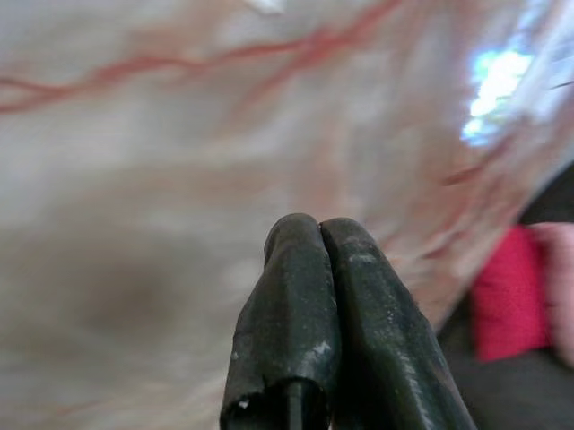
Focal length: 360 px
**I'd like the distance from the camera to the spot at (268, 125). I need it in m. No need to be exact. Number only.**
0.14

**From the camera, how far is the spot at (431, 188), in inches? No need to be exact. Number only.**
10

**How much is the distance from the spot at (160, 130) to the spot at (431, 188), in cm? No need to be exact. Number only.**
20

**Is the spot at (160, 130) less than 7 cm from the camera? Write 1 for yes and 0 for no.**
0

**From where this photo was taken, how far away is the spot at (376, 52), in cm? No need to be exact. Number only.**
15

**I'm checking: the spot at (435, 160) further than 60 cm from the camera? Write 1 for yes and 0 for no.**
0

